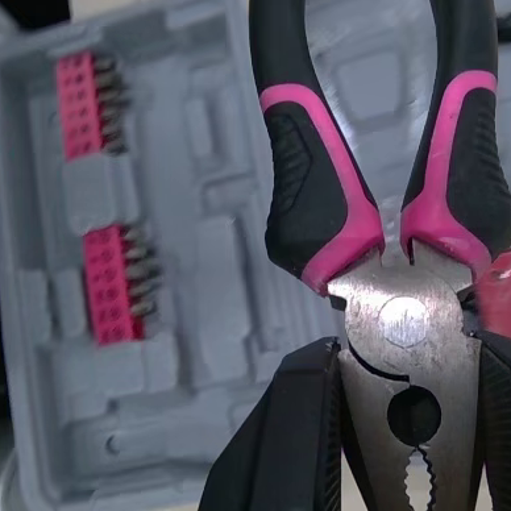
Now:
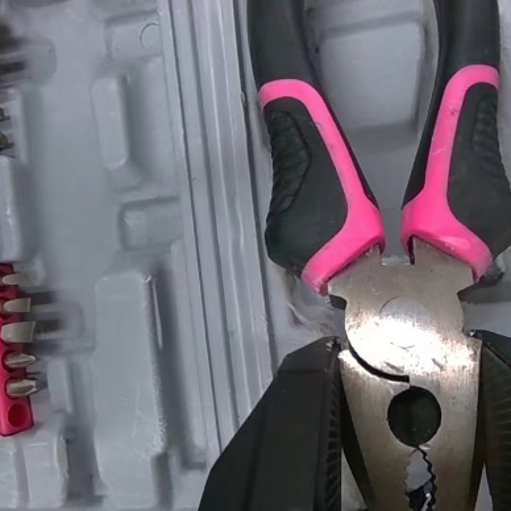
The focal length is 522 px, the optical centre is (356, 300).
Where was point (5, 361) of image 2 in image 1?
[129, 291]
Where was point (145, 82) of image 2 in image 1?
[221, 101]
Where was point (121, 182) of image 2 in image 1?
[207, 166]
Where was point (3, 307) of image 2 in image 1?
[126, 255]
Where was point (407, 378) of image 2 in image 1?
moved
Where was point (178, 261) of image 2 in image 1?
[252, 208]
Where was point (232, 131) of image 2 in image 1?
hidden
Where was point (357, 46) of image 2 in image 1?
[359, 69]
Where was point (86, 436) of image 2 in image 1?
[188, 339]
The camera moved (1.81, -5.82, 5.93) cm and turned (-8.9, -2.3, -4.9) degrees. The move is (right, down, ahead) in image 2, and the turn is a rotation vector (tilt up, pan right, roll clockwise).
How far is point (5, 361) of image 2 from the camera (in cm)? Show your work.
Same point in image 1: (129, 291)
Lens distortion: too large to triangulate
Depth by eye: about 13.9 cm
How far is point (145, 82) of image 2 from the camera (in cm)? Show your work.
Same point in image 1: (221, 101)
Lens distortion: small
Corrected for the turn = (221, 101) rotated by (8.9, 2.3, 4.9) degrees = (256, -7)
Disparity in x = 256 - 145 = 111 px
Pixels from centre = 256 - 356 = -100 px
Depth = (focal length * move right - pixels from centre * move ahead) / disparity = (522 * 1.81 - (-100) * 5.93) / 111 = (944.82 - (-593)) / 111 = 1537.82 / 111 = 13.9 cm
